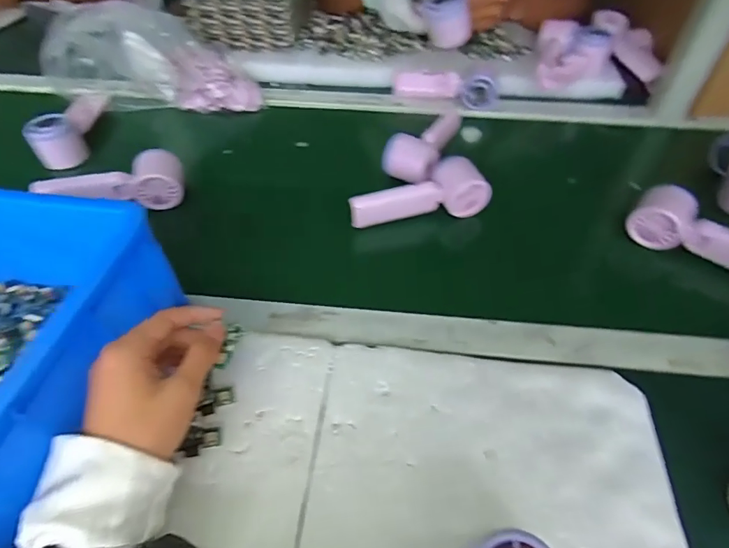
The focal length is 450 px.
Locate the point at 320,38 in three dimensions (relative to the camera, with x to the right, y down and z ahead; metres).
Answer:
(-0.077, -0.406, 0.782)

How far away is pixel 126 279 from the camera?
0.345 metres

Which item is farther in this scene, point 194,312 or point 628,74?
point 628,74

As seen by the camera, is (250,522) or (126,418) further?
(250,522)

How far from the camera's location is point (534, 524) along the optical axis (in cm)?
33.2

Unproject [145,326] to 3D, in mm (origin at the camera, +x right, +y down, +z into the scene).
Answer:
(-153, 37, 315)

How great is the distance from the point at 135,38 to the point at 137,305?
0.466m

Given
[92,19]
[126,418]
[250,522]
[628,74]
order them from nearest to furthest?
1. [126,418]
2. [250,522]
3. [92,19]
4. [628,74]

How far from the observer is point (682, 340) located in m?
0.449

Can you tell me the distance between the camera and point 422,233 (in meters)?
0.585

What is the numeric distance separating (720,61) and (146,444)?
2.686 ft

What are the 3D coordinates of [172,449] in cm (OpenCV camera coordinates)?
(-12.5, 11.4, 29.4)

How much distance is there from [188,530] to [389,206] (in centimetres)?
36.5

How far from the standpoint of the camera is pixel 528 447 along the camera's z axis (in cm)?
37.0

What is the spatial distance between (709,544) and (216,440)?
0.403 m

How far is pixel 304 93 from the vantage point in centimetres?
73.6

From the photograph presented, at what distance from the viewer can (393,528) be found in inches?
12.62

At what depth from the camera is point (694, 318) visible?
20.11 inches

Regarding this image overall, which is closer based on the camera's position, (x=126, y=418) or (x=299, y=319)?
(x=126, y=418)

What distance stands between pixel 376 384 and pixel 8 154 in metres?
1.082

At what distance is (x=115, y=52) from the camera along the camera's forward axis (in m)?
0.636

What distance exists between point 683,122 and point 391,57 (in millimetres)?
460

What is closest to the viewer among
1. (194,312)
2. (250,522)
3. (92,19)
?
(250,522)
